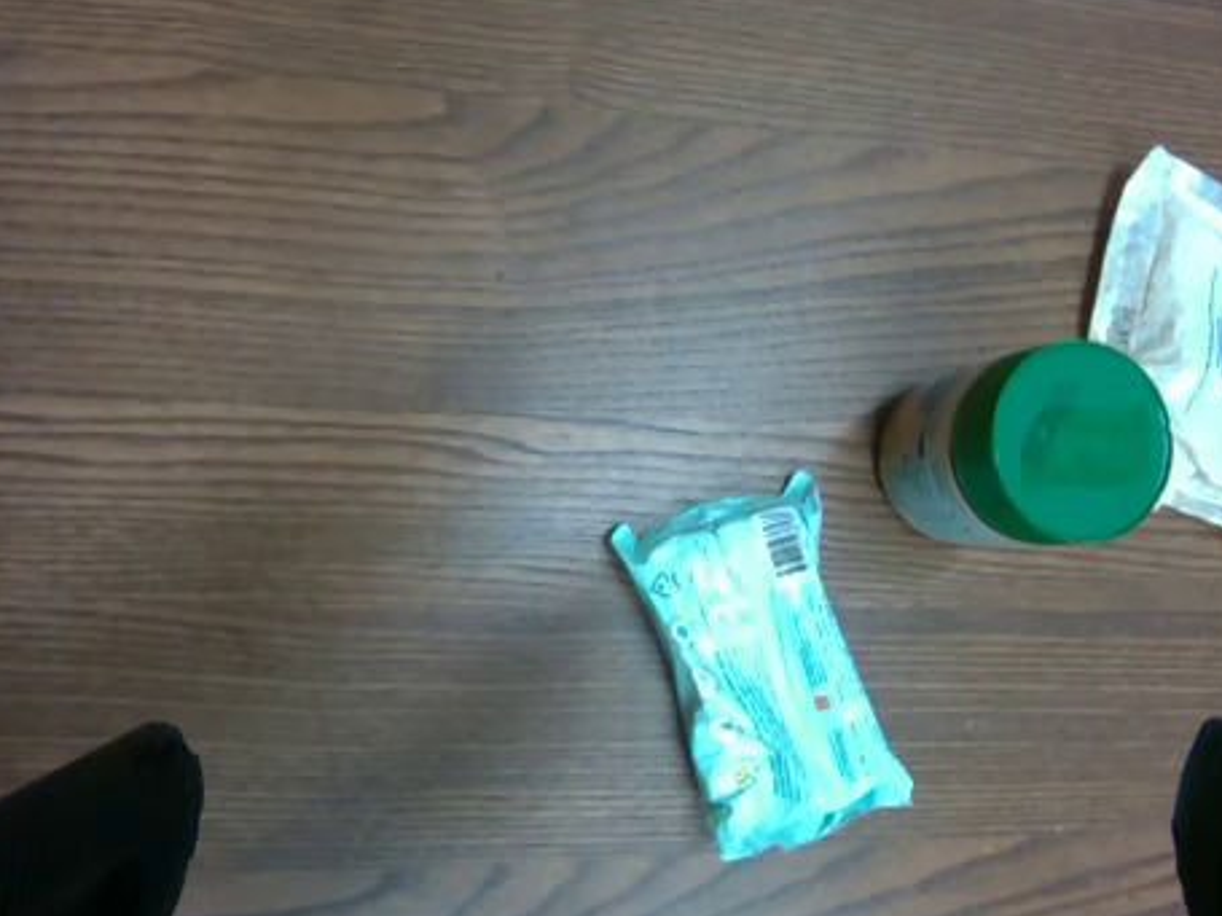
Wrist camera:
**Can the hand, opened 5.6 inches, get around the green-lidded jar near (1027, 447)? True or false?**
true

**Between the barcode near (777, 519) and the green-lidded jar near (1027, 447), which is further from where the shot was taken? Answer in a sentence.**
In terms of distance to the camera, between the green-lidded jar near (1027, 447) and the barcode near (777, 519) the larger belongs to the barcode.

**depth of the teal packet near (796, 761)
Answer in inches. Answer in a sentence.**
The distance between the lens and the teal packet near (796, 761) is 12.2 inches.

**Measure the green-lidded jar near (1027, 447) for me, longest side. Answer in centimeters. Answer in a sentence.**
Tip to tip, the green-lidded jar near (1027, 447) measures about 9.6 centimeters.

